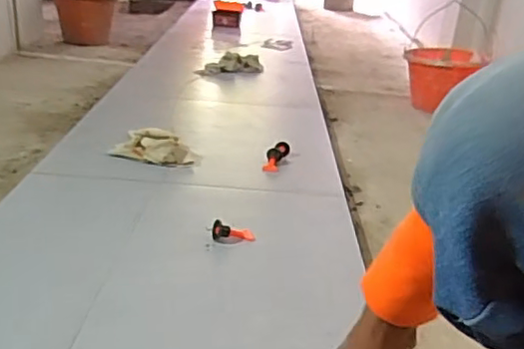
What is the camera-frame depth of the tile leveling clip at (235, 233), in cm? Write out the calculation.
Edges: (211, 232), (253, 233)
Actual size across the view ≈ 6.6 cm
Size in pixels = √((253 − 211)² + (233 − 232)²) = 42 px
Focal length ≈ 600 px
Distance = focal length × actual size / size in pixels = 600 × 6.6 / 42 = 94.3 cm
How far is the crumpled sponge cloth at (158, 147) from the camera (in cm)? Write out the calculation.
Edges: (118, 144), (197, 160)
Actual size across the view ≈ 16.8 cm
Size in pixels = √((197 − 118)² + (160 − 144)²) = 81 px
Distance = focal length × actual size / size in pixels = 600 × 16.8 / 81 = 124.4 cm
